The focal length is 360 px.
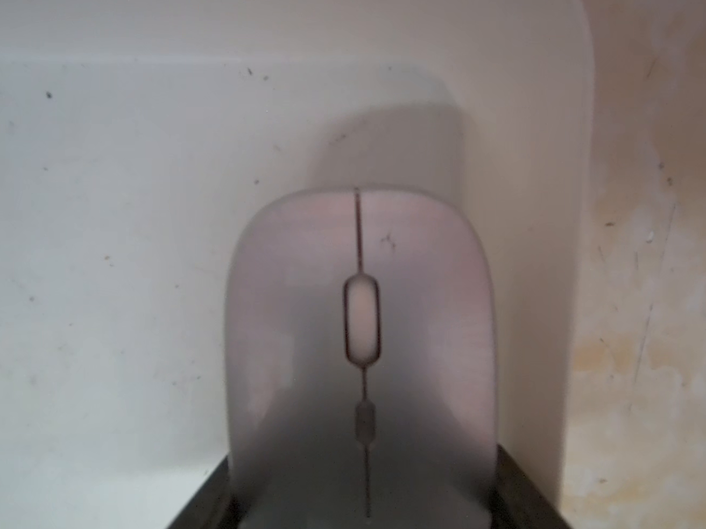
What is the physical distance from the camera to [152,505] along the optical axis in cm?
10.6

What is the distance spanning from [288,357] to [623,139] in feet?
0.387

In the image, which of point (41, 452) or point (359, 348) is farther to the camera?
point (41, 452)

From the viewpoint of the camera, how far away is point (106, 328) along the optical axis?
0.324 ft

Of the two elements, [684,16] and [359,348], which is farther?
[684,16]

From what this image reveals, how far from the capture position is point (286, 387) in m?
0.069

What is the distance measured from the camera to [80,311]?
0.098 m

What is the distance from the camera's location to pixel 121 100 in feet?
0.303

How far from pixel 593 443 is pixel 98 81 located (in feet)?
0.603

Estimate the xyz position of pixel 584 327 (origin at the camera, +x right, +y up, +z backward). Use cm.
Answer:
(7.8, -2.0, -11.9)

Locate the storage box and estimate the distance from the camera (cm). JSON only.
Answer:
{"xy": [65, 231], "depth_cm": 9.5}

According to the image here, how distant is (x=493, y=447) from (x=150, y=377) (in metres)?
0.090

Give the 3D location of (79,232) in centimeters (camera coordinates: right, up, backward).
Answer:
(-7.1, 0.8, -9.5)

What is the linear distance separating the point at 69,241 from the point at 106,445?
0.178 ft

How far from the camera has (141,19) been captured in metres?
0.090

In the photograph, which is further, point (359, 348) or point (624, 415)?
point (624, 415)

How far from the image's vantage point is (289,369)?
0.225ft

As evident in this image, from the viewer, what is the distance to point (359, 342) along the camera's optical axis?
0.227ft
